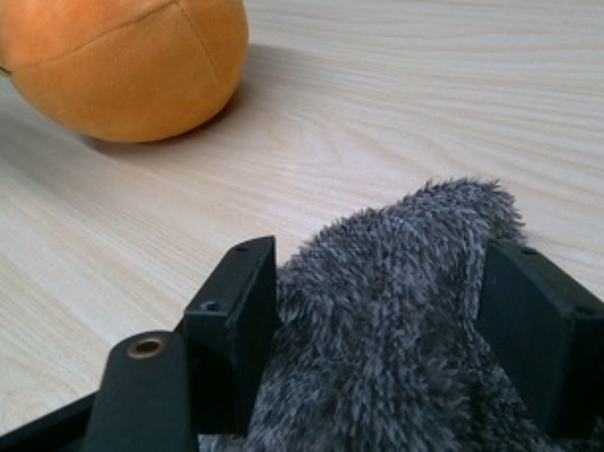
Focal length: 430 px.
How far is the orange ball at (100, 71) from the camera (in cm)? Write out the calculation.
Actual span ≈ 11.8 cm
Endpoints: (2, 71), (239, 71)
Span in pixels = 239 − 2 = 237 px
Distance = focal length × actual span ÷ span in pixels = 430 × 11.8 ÷ 237 = 21.4 cm
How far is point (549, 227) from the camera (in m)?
0.162
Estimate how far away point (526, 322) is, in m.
0.080
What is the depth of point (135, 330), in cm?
17.3
